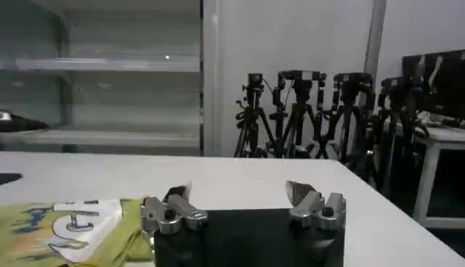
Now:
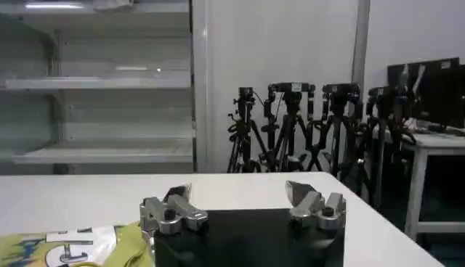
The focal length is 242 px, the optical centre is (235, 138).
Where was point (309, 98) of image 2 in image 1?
[319, 87]
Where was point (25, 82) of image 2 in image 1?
[35, 62]
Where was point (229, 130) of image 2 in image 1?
[237, 117]
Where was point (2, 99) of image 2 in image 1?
[13, 79]
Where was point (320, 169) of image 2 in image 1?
[328, 159]
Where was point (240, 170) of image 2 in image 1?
[247, 156]
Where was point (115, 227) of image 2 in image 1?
[121, 200]
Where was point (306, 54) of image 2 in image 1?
[318, 41]
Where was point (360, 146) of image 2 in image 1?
[370, 138]
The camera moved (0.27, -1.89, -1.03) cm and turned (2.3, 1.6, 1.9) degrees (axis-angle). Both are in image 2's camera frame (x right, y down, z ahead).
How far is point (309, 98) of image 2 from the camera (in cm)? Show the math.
Match in image 1: (319, 87)
Lens distortion: small
Without the rotation = (319, 87) rotated by (-2.3, -1.6, -1.9) degrees = (309, 95)
Parallax in y = 95 - 98 = -3 px, too small to triangulate
Depth by eye ≈ 142.1 cm
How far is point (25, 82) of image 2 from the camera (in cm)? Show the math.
Match in image 1: (35, 62)
Lens distortion: small
Without the rotation = (35, 62) rotated by (-2.3, -1.6, -1.9) degrees = (23, 78)
Parallax in y = 78 - 82 = -4 px, too small to triangulate
Depth by eye ≈ 113.1 cm
